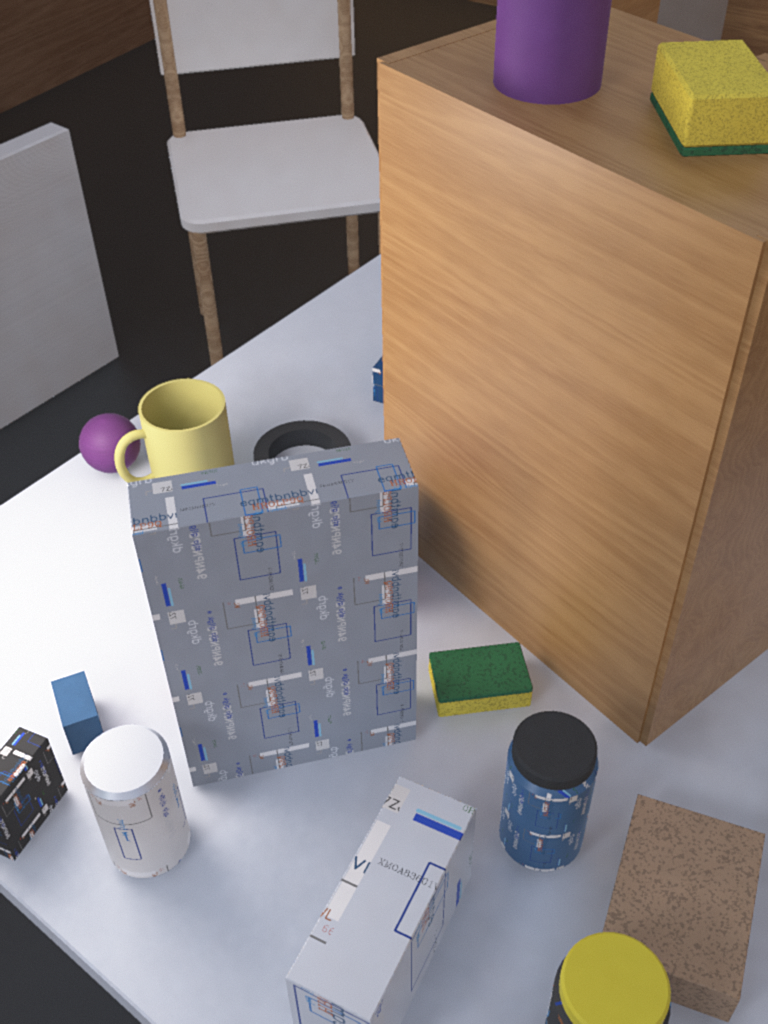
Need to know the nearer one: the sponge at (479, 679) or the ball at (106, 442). sponge
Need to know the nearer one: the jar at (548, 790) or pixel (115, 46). jar at (548, 790)
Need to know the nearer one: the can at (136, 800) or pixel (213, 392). can at (136, 800)
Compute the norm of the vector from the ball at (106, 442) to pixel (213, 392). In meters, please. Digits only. 0.129
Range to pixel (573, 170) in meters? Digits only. 0.708
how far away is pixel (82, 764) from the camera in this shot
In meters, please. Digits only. 0.805
